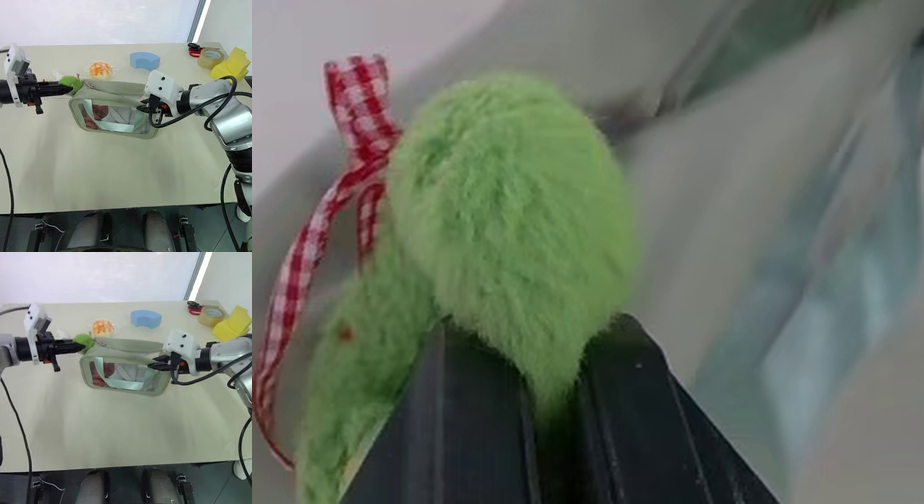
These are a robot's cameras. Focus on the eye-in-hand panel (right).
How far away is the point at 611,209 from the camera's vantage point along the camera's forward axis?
0.08 metres

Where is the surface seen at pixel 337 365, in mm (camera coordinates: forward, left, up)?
(101, 29, -13)

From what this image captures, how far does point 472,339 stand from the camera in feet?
0.25

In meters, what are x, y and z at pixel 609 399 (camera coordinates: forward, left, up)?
(0.073, -0.002, -0.012)

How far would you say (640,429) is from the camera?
0.07m

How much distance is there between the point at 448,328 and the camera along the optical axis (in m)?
0.08

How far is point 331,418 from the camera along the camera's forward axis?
10.2 cm

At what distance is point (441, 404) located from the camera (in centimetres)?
6.9

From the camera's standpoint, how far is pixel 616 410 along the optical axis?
0.07m

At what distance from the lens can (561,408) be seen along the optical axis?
77mm

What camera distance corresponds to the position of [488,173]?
0.08m

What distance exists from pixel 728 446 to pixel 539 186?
27 millimetres

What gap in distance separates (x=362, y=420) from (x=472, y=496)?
0.134ft

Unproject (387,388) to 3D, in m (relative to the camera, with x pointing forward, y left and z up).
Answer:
(0.098, 0.023, -0.016)
